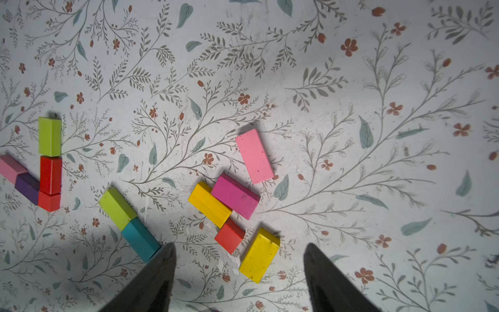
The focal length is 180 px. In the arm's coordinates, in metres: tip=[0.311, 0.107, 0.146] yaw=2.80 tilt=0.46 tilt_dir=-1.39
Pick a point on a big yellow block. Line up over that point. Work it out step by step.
Big yellow block: at (264, 248)
Where the gripper would land: (268, 187)
Offset right in the image ≈ -0.003 m
Offset up in the image ≈ -0.072 m
Image right, in the arm's axes = (cos(yaw), sin(yaw)) = (cos(2.80), sin(2.80)) = (-0.942, 0.335)
Image up, in the arm's axes = (-sin(yaw), cos(yaw)) = (-0.335, -0.942)
Move = offset right × image right + offset up × image up = -0.003 × (-0.942, 0.335) + (-0.072) × (-0.335, -0.942) = (0.027, 0.067) m
Target = tip + move = (0.311, 0.107) + (0.027, 0.067) = (0.338, 0.174) m
Length of the move = √(0.027² + 0.067²) = 0.072 m
Lined up before the move (within 0.02 m)? 0.072 ≥ 0.02, so no
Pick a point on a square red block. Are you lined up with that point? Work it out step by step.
Square red block: at (229, 237)
Where the gripper would land: (268, 187)
Offset right in the image ≈ -0.049 m
Offset up in the image ≈ -0.065 m
Image right, in the arm's axes = (cos(yaw), sin(yaw)) = (cos(2.80), sin(2.80)) = (-0.942, 0.335)
Image up, in the arm's axes = (-sin(yaw), cos(yaw)) = (-0.335, -0.942)
Move = offset right × image right + offset up × image up = -0.049 × (-0.942, 0.335) + (-0.065) × (-0.335, -0.942) = (0.068, 0.045) m
Target = tip + move = (0.311, 0.107) + (0.068, 0.045) = (0.379, 0.152) m
Length of the move = √(0.068² + 0.045²) = 0.082 m
Lined up (within 0.02 m)? 0.082 ≥ 0.02, so no
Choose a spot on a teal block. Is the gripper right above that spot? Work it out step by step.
Teal block: at (141, 239)
Where the gripper would land: (268, 187)
Offset right in the image ≈ -0.191 m
Offset up in the image ≈ -0.087 m
Image right, in the arm's axes = (cos(yaw), sin(yaw)) = (cos(2.80), sin(2.80)) = (-0.942, 0.335)
Image up, in the arm's axes = (-sin(yaw), cos(yaw)) = (-0.335, -0.942)
Move = offset right × image right + offset up × image up = -0.191 × (-0.942, 0.335) + (-0.087) × (-0.335, -0.942) = (0.209, 0.018) m
Target = tip + move = (0.311, 0.107) + (0.209, 0.018) = (0.520, 0.125) m
Length of the move = √(0.209² + 0.018²) = 0.210 m
Lined up (within 0.02 m)? 0.210 ≥ 0.02, so no
